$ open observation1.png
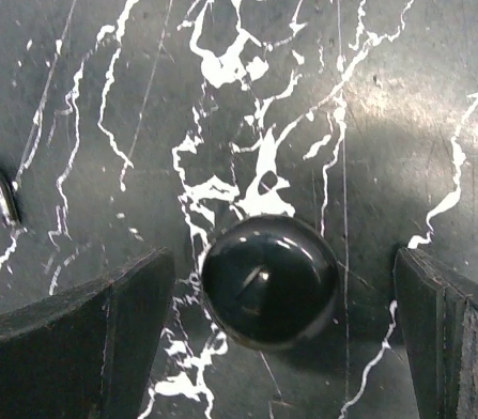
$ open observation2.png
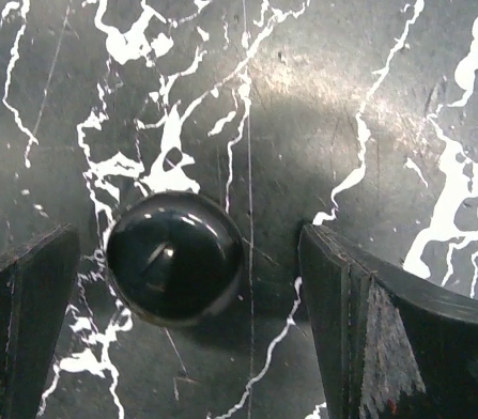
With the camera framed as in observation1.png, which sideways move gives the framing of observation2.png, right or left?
Right.
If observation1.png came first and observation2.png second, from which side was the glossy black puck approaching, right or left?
Right.
